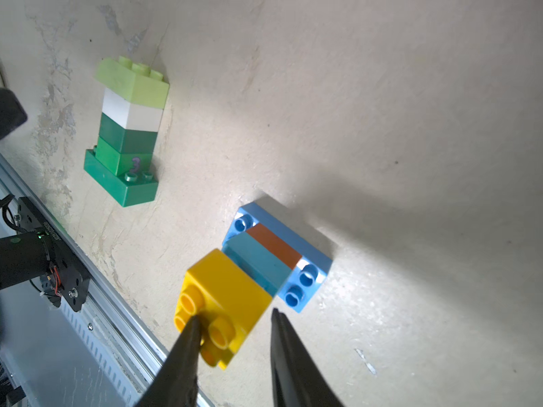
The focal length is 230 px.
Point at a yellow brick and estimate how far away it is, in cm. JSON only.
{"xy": [222, 294], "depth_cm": 8.5}
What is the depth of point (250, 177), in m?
0.161
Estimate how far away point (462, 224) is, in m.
0.108
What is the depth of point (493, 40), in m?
0.095
